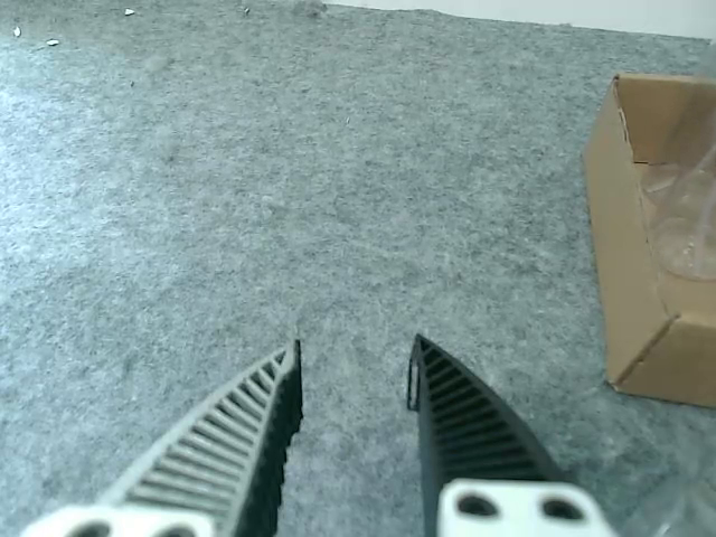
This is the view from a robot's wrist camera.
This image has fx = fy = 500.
Q1. Figure out whether pixel <313, 135> or pixel <342, 335> is nearer the camera.
A1. Pixel <342, 335>

Q2. Note to self: check how much farther the box @ <627, 235> is from the camera than pixel <379, 509>. Round it.
A2. 0.03 metres

Q3. What's the distance from my viewpoint to pixel <288, 318>? Round it.
A3. 0.25 metres

Q4. Range to pixel <416, 139>? Round it.
A4. 0.33 metres

Q5. Let me know the depth of pixel <337, 309>. Round it.
A5. 0.25 metres

Q6. How far off is pixel <630, 278> from whoever took this picture? Round it.
A6. 0.22 metres

Q7. In the actual world, the box @ <627, 235> is how far from pixel <630, 278>? Round it.
A7. 0.02 metres

